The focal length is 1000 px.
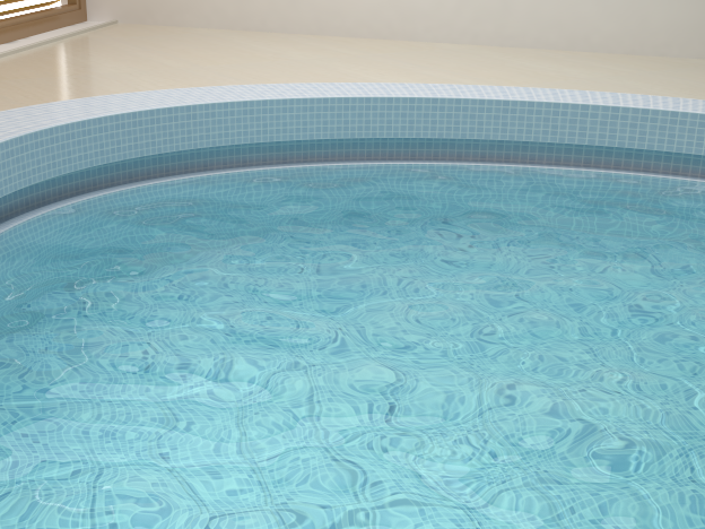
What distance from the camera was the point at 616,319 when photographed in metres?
3.17

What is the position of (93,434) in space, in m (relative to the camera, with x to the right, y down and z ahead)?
(-0.62, 0.41, 2.43)

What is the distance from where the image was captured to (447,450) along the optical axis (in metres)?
2.39

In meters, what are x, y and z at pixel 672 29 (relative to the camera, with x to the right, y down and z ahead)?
(2.23, -1.63, 6.89)

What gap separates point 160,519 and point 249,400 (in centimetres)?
54

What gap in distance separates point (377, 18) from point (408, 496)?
5.49 metres

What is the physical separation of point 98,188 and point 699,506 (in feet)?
9.84

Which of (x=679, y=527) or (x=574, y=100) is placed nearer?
(x=679, y=527)

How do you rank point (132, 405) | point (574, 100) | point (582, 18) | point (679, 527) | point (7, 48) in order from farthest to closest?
point (582, 18) > point (7, 48) > point (574, 100) > point (132, 405) > point (679, 527)

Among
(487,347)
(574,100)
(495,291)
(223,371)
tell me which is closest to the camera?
(223,371)

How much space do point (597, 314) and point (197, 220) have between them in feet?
5.39

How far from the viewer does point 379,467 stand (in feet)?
7.59

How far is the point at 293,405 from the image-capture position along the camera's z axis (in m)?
2.59

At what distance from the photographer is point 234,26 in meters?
7.39

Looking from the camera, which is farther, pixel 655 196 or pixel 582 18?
pixel 582 18

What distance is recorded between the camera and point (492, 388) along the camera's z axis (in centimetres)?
270

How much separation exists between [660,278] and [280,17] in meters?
4.50

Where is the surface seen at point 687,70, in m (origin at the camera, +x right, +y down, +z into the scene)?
(2.17, -1.26, 6.41)

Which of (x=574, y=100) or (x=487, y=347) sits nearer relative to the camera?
(x=487, y=347)

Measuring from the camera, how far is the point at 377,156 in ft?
16.4

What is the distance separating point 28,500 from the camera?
7.10ft

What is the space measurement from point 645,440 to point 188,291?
156cm

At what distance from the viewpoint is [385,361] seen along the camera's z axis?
112 inches
